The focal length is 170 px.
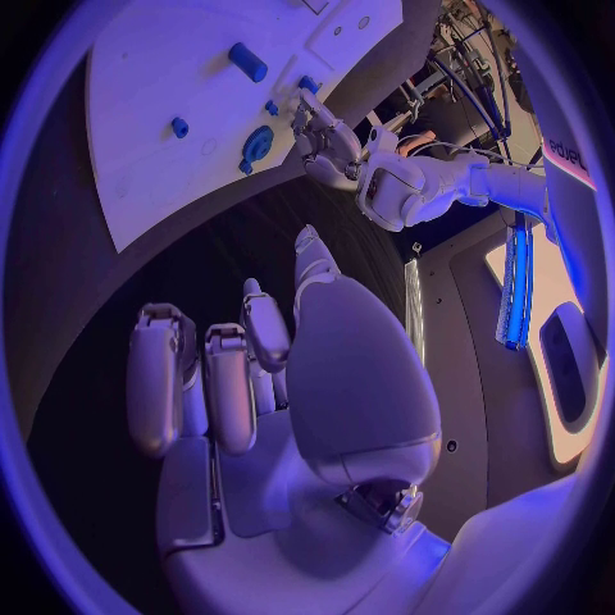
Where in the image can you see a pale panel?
(564, 372)

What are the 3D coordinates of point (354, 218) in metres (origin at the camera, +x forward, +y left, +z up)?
(1.680, -0.537, 0.748)

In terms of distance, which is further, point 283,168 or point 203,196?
point 283,168

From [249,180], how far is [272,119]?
14.5 centimetres

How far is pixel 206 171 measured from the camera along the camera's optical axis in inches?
7.94

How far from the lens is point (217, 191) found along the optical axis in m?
0.279

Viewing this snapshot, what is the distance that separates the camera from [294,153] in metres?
0.398

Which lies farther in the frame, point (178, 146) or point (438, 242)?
point (438, 242)

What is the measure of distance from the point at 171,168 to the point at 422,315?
2124 mm

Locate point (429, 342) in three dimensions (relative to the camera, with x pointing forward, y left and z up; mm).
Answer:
(1383, -1215, -273)

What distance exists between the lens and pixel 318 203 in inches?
51.77

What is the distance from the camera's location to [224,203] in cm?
33.3

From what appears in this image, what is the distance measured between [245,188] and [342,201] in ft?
4.903

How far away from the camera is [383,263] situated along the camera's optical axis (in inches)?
74.21

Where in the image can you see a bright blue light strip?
(515,286)

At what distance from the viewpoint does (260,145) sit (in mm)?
230

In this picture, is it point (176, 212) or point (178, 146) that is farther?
point (176, 212)

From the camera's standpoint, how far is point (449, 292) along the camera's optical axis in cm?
151.6

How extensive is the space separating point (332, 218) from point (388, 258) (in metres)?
1.079
